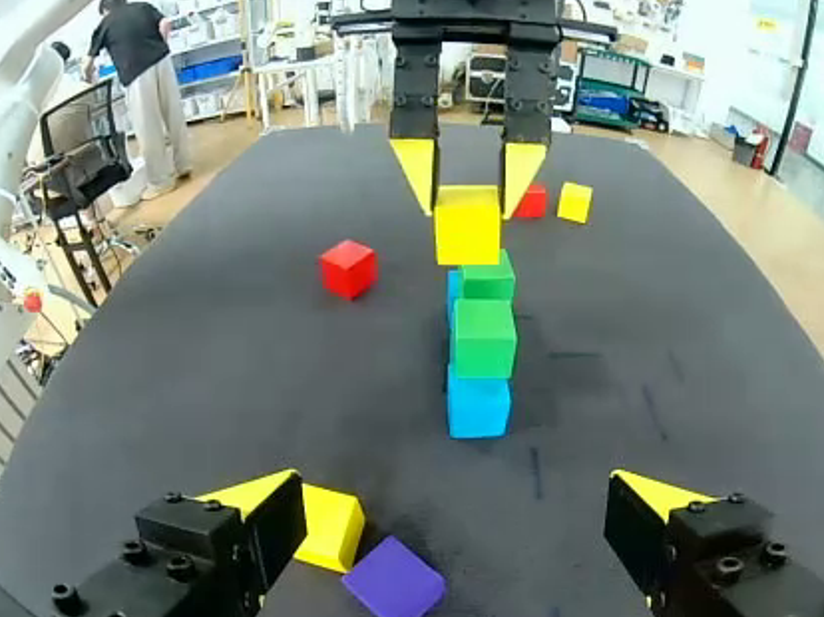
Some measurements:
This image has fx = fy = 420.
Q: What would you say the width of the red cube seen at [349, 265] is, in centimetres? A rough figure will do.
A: 4 centimetres
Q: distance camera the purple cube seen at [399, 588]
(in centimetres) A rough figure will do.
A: 14 centimetres
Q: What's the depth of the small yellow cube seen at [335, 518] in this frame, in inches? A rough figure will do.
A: 6 inches
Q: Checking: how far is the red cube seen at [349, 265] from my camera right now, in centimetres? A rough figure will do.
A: 29 centimetres
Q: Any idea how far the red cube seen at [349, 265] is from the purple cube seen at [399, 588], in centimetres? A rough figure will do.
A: 22 centimetres
